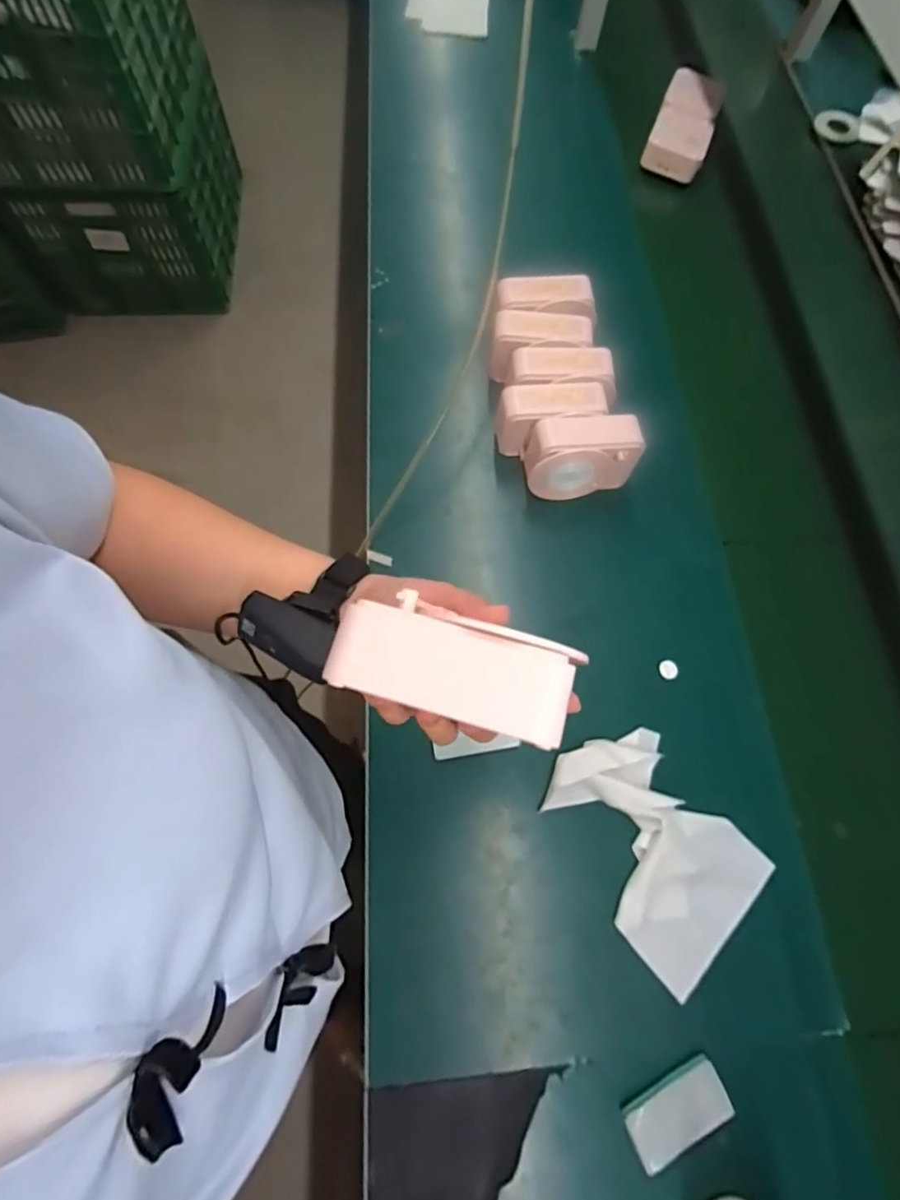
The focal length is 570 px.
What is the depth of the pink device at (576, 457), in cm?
69.2
